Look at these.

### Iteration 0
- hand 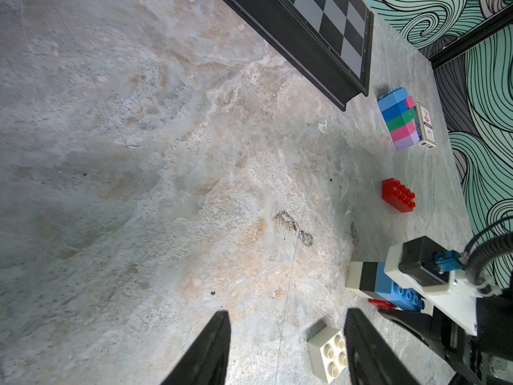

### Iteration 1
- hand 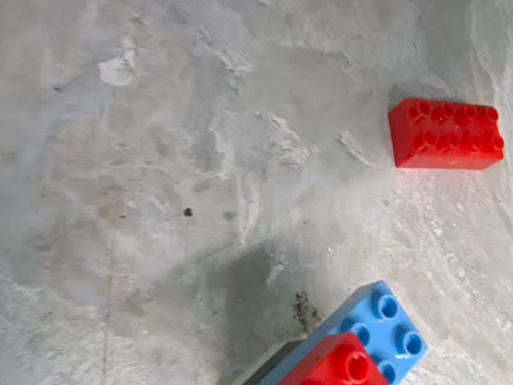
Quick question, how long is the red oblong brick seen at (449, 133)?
approx. 6.5 cm

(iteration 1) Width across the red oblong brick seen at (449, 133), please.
approx. 3.5 cm

